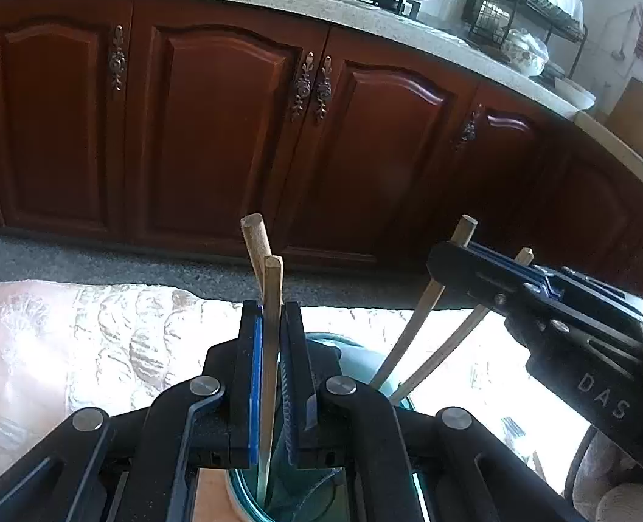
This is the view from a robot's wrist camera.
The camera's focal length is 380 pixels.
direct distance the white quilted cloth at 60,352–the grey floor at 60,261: 89.0 cm
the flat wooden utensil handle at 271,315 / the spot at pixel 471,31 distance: 150.4 cm
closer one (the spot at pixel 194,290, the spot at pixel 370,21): The spot at pixel 370,21
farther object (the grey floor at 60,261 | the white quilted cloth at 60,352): The grey floor
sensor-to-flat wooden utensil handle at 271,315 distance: 11.4 cm
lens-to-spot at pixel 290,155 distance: 85.7 cm
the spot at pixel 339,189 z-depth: 95.5 cm
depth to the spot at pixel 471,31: 116.6 cm
